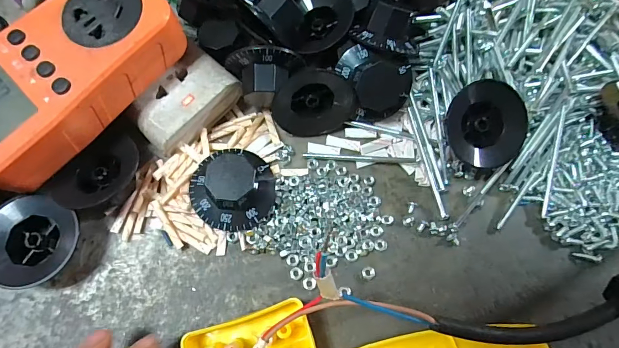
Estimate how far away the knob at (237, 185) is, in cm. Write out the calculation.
Endpoints: (188, 190), (276, 190)
Physical size: about 4.9 cm
Apparent size = 276 - 188 = 88 px
Focal length: about 370 px
Depth = focal length * physical size / apparent size = 370 * 4.9 / 88 = 20.6 cm
